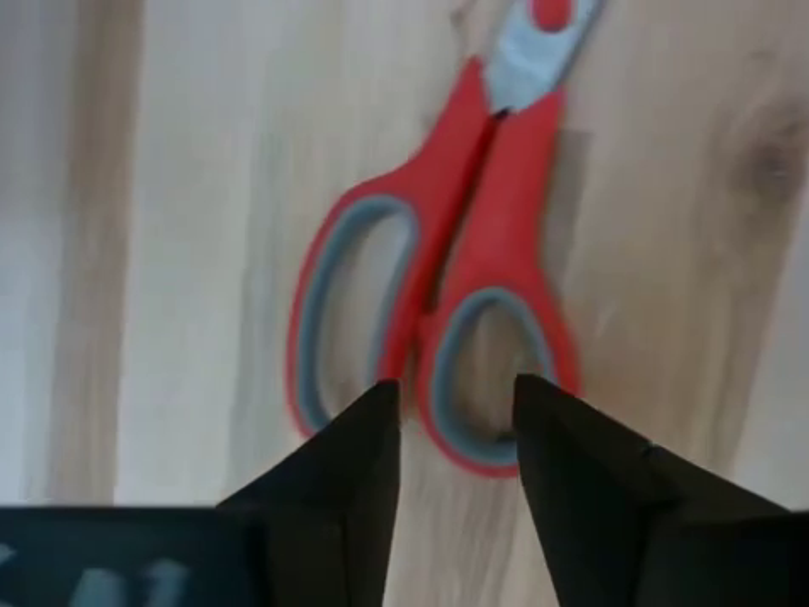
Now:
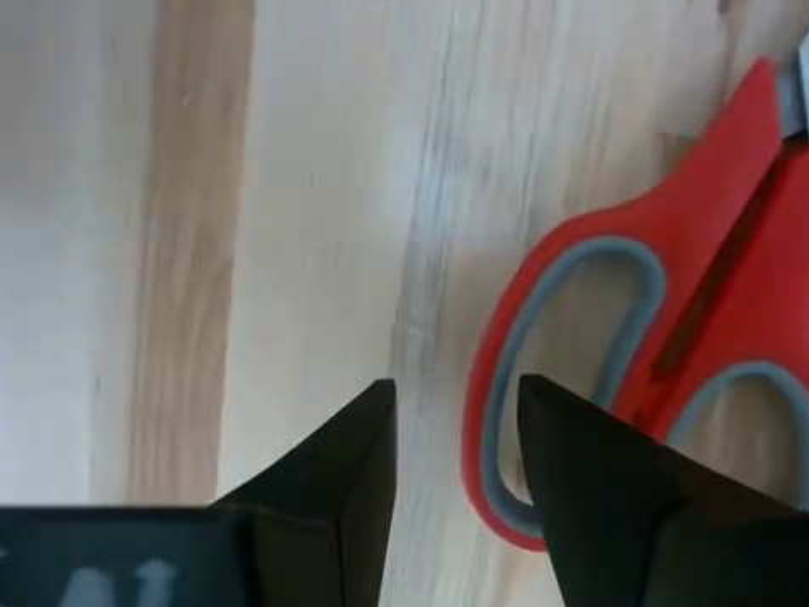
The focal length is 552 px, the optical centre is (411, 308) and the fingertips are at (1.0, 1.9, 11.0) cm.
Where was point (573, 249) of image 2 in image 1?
[353, 207]
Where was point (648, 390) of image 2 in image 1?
[418, 320]
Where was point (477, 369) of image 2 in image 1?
[297, 310]
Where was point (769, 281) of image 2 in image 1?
[491, 223]
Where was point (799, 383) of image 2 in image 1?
[525, 304]
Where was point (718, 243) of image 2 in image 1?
[450, 196]
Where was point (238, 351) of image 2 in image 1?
[133, 318]
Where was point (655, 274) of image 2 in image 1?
[409, 223]
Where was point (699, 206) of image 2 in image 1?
[434, 168]
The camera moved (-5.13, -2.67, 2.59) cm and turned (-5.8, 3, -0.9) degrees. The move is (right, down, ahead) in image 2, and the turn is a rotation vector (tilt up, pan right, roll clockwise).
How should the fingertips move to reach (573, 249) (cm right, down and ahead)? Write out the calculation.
Same point in image 1: (353, 207)
Lens distortion: small
With the camera's turn undone = (353, 207) rotated by (5.8, -3, 0.9) degrees = (324, 146)
Shift in x = 324 - 573 = -249 px
Pixels from centre = 324 - 411 = -87 px
Depth = (focal length * move right - pixels from centre * move ahead) / shift = (552 * (-5.13) - (-87) * 2.59) / (-249) = (-2831.76 - (-225.33)) / (-249) = -2606.43 / (-249) = 10.5 cm
Right of the camera = (x - centre x) * depth / focal length = (573 - 411) * 10.5 / 552 = 3.1 cm
Down from the camera = (y - centre y) * depth / focal length = (249 - 308) * 10.5 / 552 = -1.1 cm
Offset = (right, down, depth) - fingertips = (3.1, -1.1, 10.5) - (1.0, 1.9, 11.0) = (2.1, -3.0, -0.5) cm
Would the fingertips close on that exact spot? no
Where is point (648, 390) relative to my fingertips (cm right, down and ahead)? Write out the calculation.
Same point in image 1: (418, 320)
Lens distortion: small
With the camera's turn undone = (418, 320) rotated by (5.8, -3, 0.9) degrees = (389, 264)
Shift in x = 389 - 648 = -259 px
Pixels from centre = 389 - 411 = -22 px
Depth = (focal length * move right - pixels from centre * move ahead) / shift = (552 * (-5.13) - (-22) * 2.59) / (-259) = (-2831.76 - (-56.98)) / (-259) = -2774.78 / (-259) = 10.7 cm
Right of the camera = (x - centre x) * depth / focal length = (648 - 411) * 10.7 / 552 = 4.6 cm
Down from the camera = (y - centre y) * depth / focal length = (390 - 308) * 10.7 / 552 = 1.6 cm
Offset = (right, down, depth) - fingertips = (4.6, 1.6, 10.7) - (1.0, 1.9, 11.0) = (3.6, -0.3, -0.3) cm
Would the fingertips close on that exact spot? maybe
